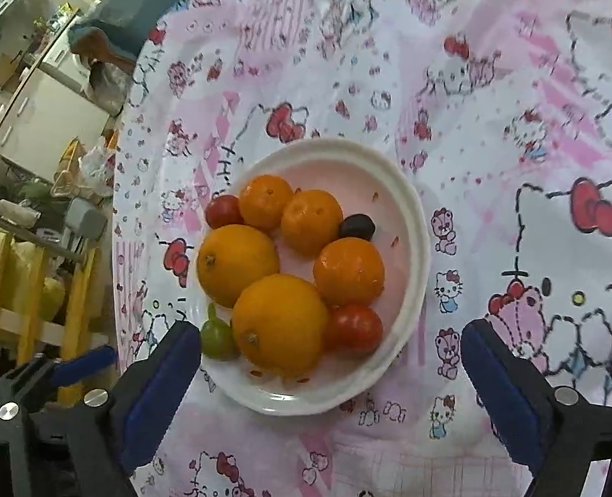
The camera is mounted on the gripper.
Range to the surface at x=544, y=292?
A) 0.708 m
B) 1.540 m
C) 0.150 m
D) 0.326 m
C

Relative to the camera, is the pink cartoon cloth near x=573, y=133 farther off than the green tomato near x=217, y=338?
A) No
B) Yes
A

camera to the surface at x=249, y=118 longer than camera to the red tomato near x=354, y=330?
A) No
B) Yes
B

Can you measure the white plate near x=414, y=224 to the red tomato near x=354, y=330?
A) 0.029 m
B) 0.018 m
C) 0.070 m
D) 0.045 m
C

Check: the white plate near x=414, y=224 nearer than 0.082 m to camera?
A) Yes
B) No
B

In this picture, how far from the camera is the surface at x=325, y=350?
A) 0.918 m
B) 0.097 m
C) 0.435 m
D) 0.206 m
D

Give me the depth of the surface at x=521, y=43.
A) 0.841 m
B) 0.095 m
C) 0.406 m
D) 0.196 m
D

